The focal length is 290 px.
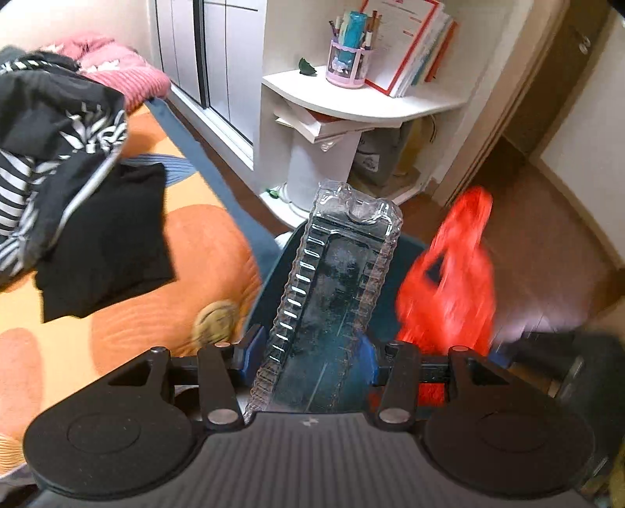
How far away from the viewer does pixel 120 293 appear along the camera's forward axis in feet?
0.99

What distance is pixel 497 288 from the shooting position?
2.948 ft

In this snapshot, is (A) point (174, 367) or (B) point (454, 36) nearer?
(A) point (174, 367)

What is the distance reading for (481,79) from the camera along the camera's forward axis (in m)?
0.64

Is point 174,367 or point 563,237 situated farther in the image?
point 563,237

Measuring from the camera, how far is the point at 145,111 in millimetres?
488

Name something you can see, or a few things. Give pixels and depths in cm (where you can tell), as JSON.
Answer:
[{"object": "pen cup", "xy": [348, 63], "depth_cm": 53.1}, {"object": "brown wooden floor", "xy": [547, 250], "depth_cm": 105.7}, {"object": "clear ribbed plastic tray", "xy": [336, 297]}, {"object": "orange flowered bed", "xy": [129, 321], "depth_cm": 29.9}, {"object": "white corner shelf", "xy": [352, 102], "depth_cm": 55.7}]

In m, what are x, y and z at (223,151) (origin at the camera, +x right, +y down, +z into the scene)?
(-0.314, -0.391, 0.973)

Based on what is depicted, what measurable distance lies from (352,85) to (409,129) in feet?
0.80

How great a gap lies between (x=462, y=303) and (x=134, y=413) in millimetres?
171

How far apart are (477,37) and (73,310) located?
1.07m

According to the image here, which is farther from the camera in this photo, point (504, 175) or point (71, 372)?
point (504, 175)

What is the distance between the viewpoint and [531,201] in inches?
48.40

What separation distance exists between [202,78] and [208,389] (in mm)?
1169

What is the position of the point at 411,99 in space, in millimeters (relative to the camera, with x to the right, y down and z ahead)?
(249, -399, 618)

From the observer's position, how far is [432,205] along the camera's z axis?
104.8 centimetres

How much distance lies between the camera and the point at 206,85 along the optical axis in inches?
36.82

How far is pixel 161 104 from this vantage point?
506 mm
